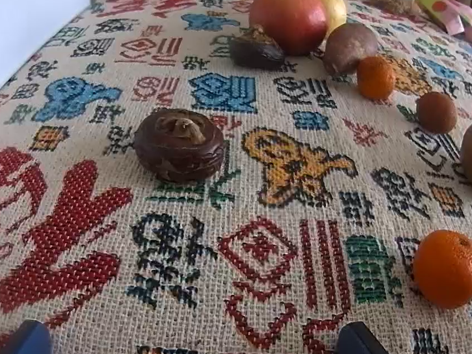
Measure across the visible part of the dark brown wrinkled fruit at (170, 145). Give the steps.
True span ≈ 4.2 cm
Opposite edges: (132, 142), (224, 150)
Apparent span = √((224 - 132)² + (150 - 142)²) = 92 px
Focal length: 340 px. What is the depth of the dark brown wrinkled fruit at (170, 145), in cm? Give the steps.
Depth = focal length · true span / apparent span = 340 · 4.2 / 92 = 15.5 cm
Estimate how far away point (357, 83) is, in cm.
21.5
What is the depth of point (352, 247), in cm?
13.5
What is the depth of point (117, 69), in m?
0.234
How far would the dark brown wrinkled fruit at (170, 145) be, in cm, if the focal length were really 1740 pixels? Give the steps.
Depth = focal length · true span / apparent span = 1740 · 4.2 / 92 = 79.4 cm
